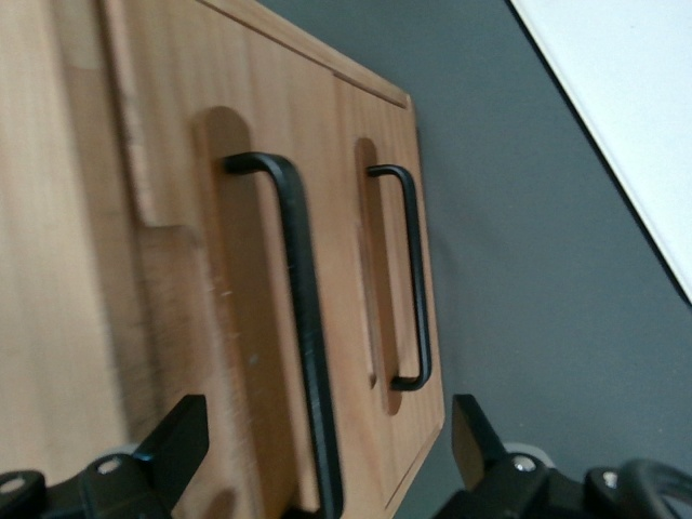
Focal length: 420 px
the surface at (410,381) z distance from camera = 12.7 in
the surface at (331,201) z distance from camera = 10.0 in
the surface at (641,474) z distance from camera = 3.6 in
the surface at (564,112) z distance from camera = 14.0 in
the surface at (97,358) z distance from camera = 5.1 in
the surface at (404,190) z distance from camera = 12.1 in
